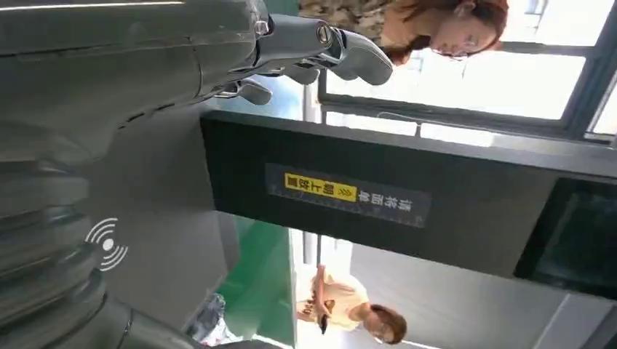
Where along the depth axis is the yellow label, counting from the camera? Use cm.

37.8

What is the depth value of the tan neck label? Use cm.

Not in view

